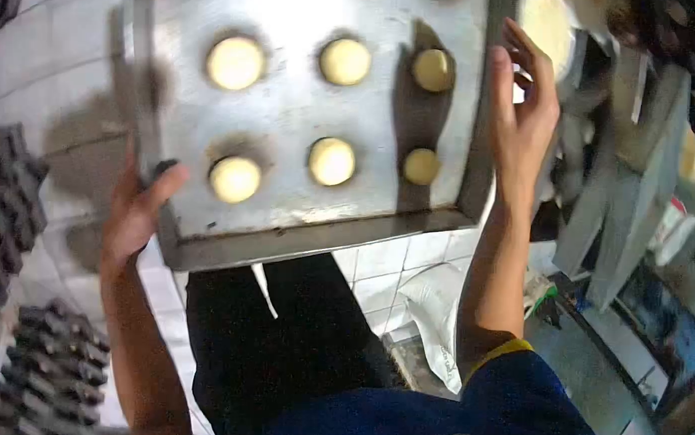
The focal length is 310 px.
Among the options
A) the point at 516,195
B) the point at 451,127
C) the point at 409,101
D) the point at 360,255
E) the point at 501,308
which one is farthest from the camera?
the point at 360,255

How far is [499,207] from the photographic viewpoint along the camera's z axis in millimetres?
302

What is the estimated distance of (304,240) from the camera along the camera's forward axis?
0.382 meters

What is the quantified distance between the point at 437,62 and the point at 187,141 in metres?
0.307

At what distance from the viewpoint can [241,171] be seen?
12.63 inches

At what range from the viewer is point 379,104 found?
0.364m

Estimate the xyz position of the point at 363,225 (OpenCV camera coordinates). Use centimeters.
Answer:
(2.2, 1.1, 44.0)

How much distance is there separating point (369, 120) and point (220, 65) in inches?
7.40

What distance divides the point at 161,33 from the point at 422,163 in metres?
0.366

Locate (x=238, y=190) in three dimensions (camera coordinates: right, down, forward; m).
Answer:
(-0.119, -0.031, 0.327)

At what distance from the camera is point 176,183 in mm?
259

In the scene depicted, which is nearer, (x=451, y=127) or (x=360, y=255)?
(x=451, y=127)

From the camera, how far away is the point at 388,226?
46.2 centimetres

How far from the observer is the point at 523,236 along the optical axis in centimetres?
30.2

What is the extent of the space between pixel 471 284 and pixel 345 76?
11.37 inches

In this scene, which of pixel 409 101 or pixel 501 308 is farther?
pixel 409 101

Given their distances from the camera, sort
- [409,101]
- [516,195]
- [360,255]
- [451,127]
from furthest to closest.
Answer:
[360,255], [451,127], [409,101], [516,195]

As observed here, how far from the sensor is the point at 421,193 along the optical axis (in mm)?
459

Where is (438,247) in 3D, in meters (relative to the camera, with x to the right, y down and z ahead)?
(0.518, 0.164, 1.711)

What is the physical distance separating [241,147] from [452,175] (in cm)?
30.9

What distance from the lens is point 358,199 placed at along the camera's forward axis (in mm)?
421

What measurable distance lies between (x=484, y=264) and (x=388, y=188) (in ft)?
0.545

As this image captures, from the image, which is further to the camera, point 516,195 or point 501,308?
point 501,308
